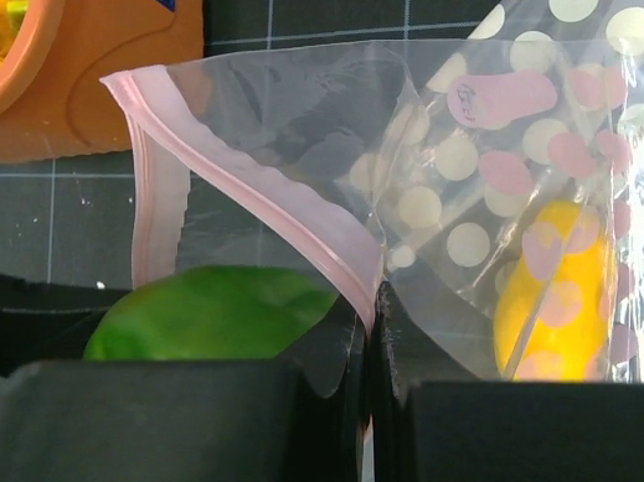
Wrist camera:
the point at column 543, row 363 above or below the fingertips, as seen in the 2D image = below
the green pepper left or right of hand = left
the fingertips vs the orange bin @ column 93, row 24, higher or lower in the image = lower
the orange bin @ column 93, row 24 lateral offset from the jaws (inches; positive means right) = -5.8
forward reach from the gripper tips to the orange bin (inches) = 6.4
